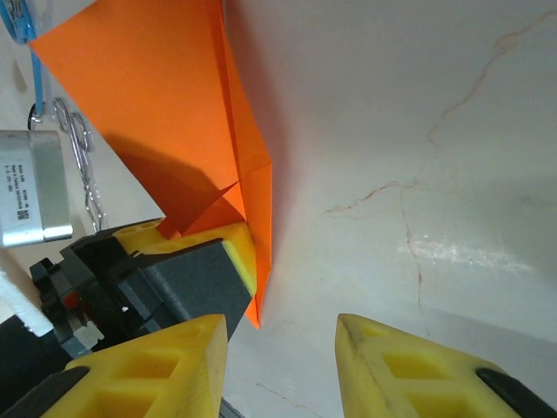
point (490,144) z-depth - 9.0 cm
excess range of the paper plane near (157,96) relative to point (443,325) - 3.3 cm
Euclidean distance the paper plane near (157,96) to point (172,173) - 3.6 cm
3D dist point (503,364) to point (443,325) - 2.0 cm
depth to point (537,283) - 9.3 cm
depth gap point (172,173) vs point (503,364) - 5.6 cm
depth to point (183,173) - 16.6 cm
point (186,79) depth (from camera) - 15.3 cm
